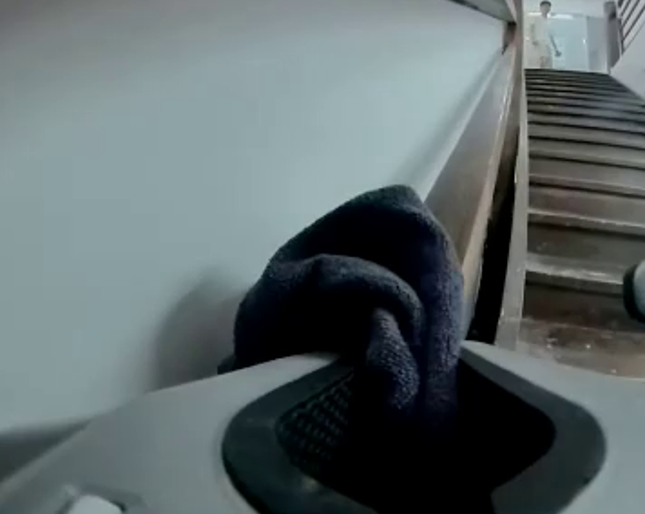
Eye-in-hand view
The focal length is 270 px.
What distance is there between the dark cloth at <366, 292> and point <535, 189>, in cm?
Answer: 117.4
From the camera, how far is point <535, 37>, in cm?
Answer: 299.1
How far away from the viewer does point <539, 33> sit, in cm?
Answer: 292.4
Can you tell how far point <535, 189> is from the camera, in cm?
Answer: 87.1
